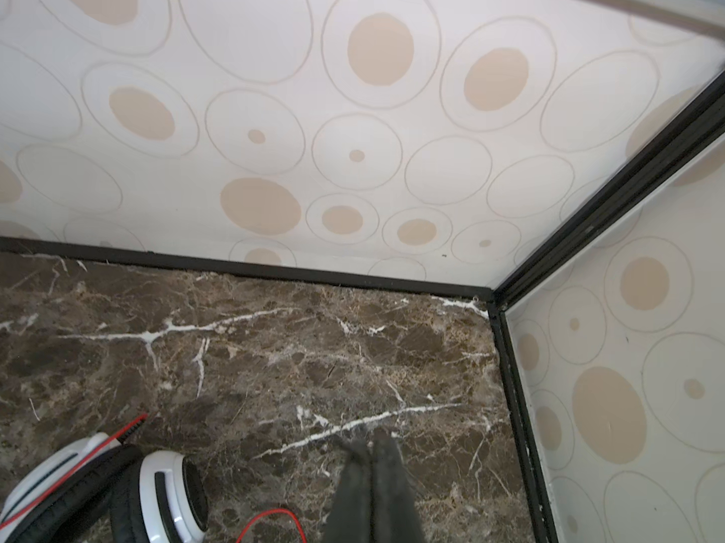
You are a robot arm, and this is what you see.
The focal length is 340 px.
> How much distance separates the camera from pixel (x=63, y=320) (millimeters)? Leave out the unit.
435
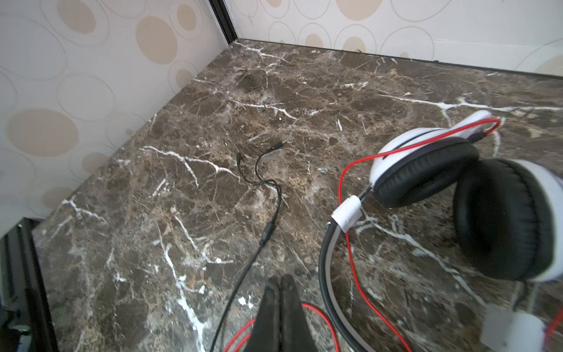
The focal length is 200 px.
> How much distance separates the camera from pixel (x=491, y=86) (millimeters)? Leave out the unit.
307
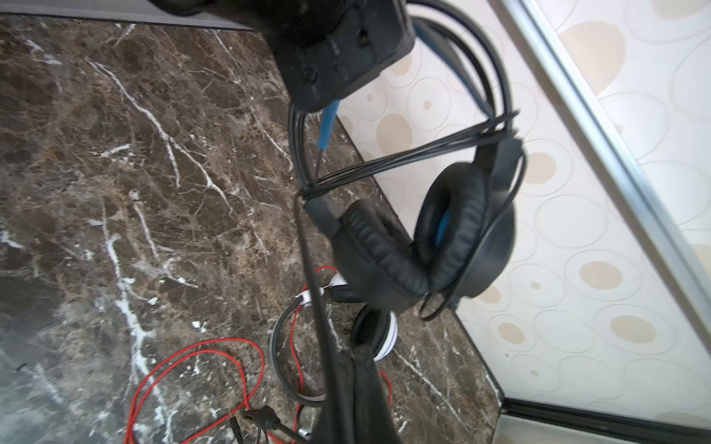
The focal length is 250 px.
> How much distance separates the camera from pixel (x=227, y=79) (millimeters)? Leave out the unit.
529
